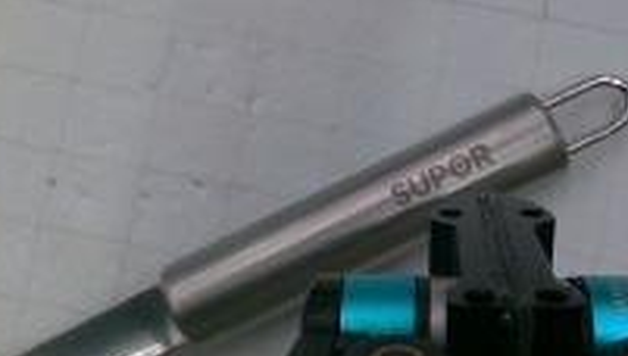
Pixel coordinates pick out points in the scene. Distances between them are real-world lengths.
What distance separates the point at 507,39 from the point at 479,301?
11.4 centimetres

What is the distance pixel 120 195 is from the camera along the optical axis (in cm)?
18.6

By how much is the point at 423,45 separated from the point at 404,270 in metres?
0.058

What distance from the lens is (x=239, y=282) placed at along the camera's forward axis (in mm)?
162

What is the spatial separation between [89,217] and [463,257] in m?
0.130

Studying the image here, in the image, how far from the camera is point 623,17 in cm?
16.6

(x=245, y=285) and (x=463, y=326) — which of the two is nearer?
(x=463, y=326)

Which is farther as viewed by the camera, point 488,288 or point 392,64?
point 392,64

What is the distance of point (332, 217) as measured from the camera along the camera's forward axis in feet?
0.527

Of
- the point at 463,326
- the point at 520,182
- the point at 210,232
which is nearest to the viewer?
the point at 463,326

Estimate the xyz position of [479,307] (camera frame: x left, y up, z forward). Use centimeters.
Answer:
(-1.8, -1.4, 7.0)

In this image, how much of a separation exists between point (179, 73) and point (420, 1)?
6.6cm

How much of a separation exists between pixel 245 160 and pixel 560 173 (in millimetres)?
81

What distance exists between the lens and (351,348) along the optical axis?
0.069 m

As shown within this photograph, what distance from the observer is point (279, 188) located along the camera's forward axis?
17.9 centimetres

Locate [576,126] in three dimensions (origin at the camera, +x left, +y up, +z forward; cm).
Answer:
(-6.7, 1.3, 16.5)

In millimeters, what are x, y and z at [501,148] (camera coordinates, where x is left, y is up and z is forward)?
(-44, 7, 156)

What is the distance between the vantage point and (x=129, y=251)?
7.26 inches

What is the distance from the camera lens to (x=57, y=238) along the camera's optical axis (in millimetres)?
189

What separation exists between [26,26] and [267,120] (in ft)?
0.231

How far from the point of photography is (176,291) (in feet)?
0.535

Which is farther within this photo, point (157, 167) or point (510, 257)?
point (157, 167)

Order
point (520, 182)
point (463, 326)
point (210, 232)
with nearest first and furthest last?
point (463, 326), point (520, 182), point (210, 232)
